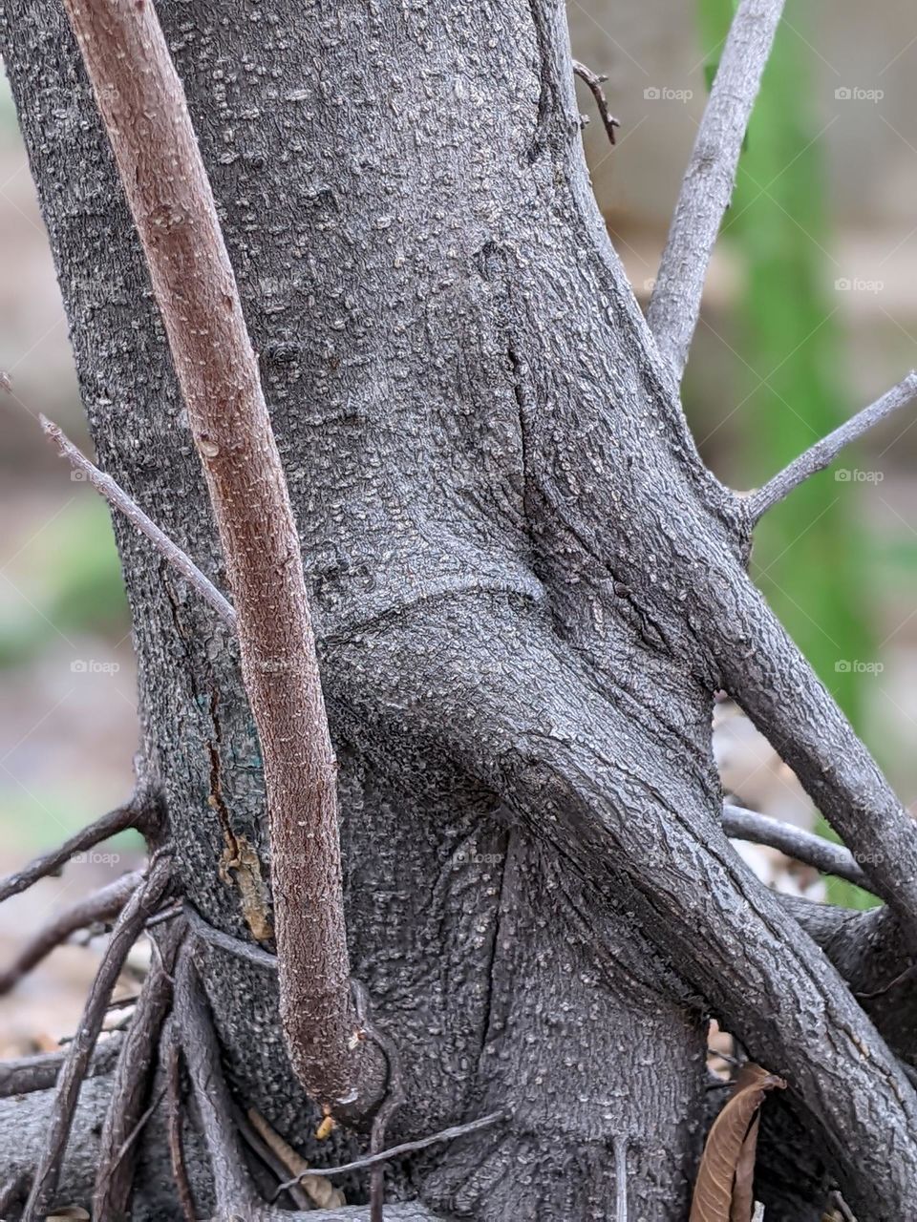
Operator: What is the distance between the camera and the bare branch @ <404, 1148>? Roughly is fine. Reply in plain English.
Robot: Its depth is about 0.49 m.
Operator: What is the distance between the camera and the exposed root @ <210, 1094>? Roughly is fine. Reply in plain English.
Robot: Its depth is about 0.54 m.
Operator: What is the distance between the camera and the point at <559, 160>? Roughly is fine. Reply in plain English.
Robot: Its depth is about 0.48 m.
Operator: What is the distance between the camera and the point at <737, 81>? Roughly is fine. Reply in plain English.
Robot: Its depth is about 0.58 m.
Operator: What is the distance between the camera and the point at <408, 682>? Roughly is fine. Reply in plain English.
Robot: Its depth is about 0.47 m.
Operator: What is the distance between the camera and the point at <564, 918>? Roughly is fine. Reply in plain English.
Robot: Its depth is about 0.50 m.
